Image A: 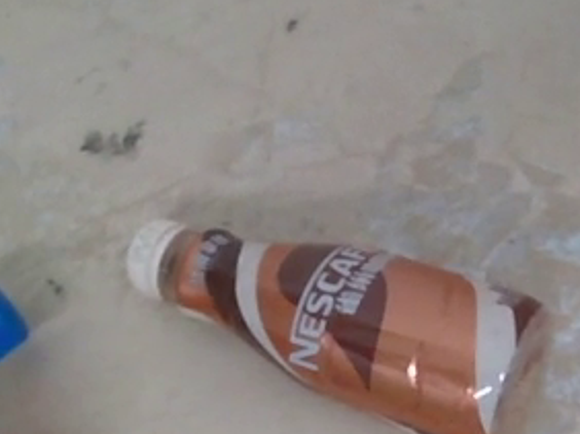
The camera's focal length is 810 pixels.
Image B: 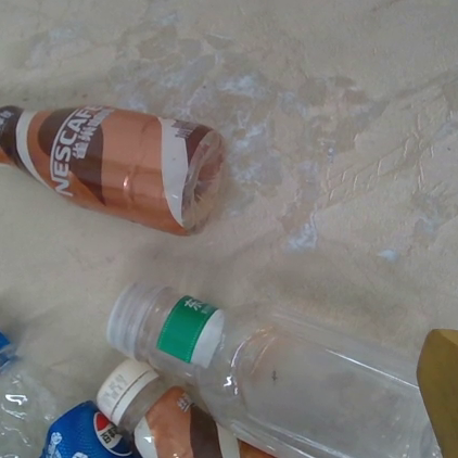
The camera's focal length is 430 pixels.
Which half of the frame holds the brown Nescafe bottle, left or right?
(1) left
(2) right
(1)
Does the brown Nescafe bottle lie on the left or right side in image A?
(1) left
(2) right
(2)
